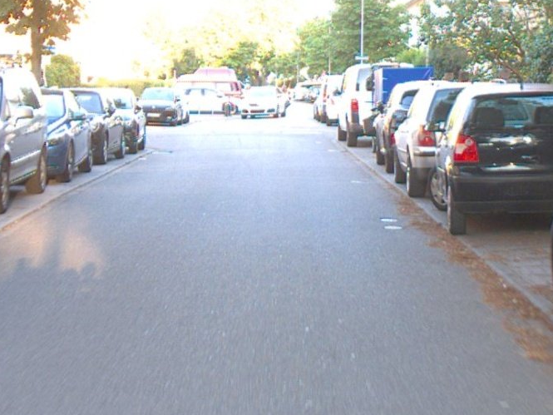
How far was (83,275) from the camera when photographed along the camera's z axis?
36.1ft

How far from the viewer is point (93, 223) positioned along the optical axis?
15.1 metres

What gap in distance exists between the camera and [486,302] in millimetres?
9739

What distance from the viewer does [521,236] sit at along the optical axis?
13.4 metres

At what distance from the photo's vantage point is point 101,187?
20.2 m

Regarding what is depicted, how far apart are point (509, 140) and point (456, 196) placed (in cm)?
75

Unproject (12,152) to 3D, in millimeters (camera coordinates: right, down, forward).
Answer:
(-3166, -630, 16168)

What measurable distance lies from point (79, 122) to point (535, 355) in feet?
50.0

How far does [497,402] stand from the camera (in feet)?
22.1

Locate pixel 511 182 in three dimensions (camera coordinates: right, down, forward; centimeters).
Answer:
(229, -23, 1305)

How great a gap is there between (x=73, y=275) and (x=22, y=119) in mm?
5975

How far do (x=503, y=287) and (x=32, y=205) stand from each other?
8.36m

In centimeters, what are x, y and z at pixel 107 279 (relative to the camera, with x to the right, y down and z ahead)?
(-133, 54, 1073)

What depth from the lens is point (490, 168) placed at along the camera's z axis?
527 inches

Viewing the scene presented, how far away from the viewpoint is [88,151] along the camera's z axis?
2304 centimetres

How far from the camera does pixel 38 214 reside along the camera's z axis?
16.3 m
